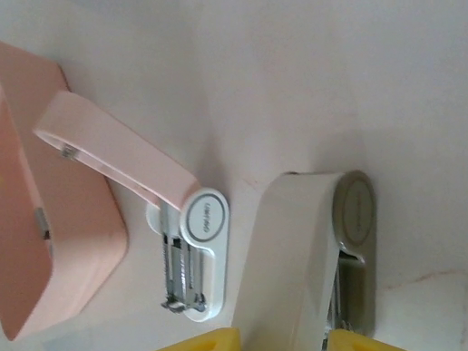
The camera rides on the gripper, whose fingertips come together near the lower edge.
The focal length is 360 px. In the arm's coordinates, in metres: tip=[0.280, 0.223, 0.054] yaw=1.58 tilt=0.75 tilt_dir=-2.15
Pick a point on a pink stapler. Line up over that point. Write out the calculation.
Pink stapler: pixel (195, 240)
Going straight down, the gripper lands at: (284, 345)
Offset right in the picture ≈ -0.064 m
Offset up in the picture ≈ 0.020 m
Picture right, in the arm's axes = (cos(yaw), sin(yaw)) = (cos(1.58), sin(1.58)) = (-0.009, 1.000)
Picture up, in the arm's axes = (-sin(yaw), cos(yaw)) = (-1.000, -0.009)
Move = offset right × picture right + offset up × picture up = -0.064 × (-0.009, 1.000) + 0.020 × (-1.000, -0.009) = (-0.019, -0.064) m
Target = tip + move = (0.280, 0.223) + (-0.019, -0.064) = (0.261, 0.159) m
Length of the move = √((-0.019)² + (-0.064)²) = 0.067 m
Already lined up (within 0.02 m)? 0.067 ≥ 0.02, so no
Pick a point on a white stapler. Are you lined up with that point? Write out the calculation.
White stapler: pixel (295, 272)
Going straight down, the gripper lands at: (284, 345)
Offset right in the picture ≈ -0.001 m
Offset up in the picture ≈ 0.018 m
Picture right, in the arm's axes = (cos(yaw), sin(yaw)) = (cos(1.58), sin(1.58)) = (-0.009, 1.000)
Picture up, in the arm's axes = (-sin(yaw), cos(yaw)) = (-1.000, -0.009)
Move = offset right × picture right + offset up × picture up = -0.001 × (-0.009, 1.000) + 0.018 × (-1.000, -0.009) = (-0.018, -0.001) m
Target = tip + move = (0.280, 0.223) + (-0.018, -0.001) = (0.262, 0.222) m
Length of the move = √((-0.018)² + (-0.001)²) = 0.018 m
Lined up (within 0.02 m)? 0.018 < 0.02, so yes
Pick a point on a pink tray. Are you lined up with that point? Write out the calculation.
Pink tray: pixel (36, 245)
Going straight down, the gripper lands at: (284, 345)
Offset right in the picture ≈ -0.277 m
Offset up in the picture ≈ -0.005 m, ignoring height (the point only appears above the landing spot because of the viewpoint)
Picture right, in the arm's axes = (cos(yaw), sin(yaw)) = (cos(1.58), sin(1.58)) = (-0.009, 1.000)
Picture up, in the arm's axes = (-sin(yaw), cos(yaw)) = (-1.000, -0.009)
Move = offset right × picture right + offset up × picture up = -0.277 × (-0.009, 1.000) + (-0.005) × (-1.000, -0.009) = (0.007, -0.277) m
Target = tip + move = (0.280, 0.223) + (0.007, -0.277) = (0.287, -0.054) m
Length of the move = √(0.007² + (-0.277)²) = 0.277 m
Lined up (within 0.02 m)? 0.277 ≥ 0.02, so no
